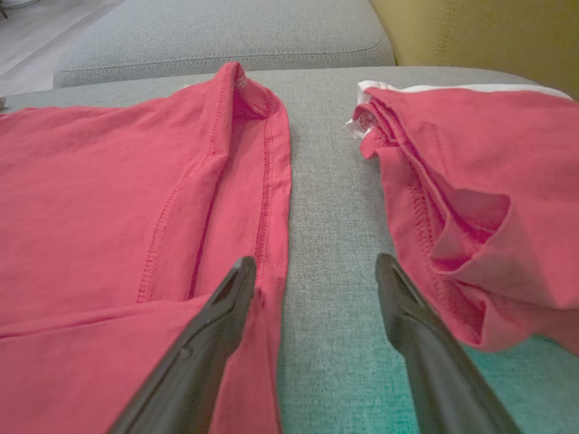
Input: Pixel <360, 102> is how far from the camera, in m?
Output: It's 0.184 m away.
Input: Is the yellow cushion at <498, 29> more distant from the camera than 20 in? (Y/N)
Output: N
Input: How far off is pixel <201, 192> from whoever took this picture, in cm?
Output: That's 16.2 cm.
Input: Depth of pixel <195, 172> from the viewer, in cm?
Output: Pixel <195, 172> sits about 17.5 cm away.
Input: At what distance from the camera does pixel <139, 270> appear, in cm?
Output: I'd estimate 13.8 cm.
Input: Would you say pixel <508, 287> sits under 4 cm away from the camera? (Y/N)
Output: N
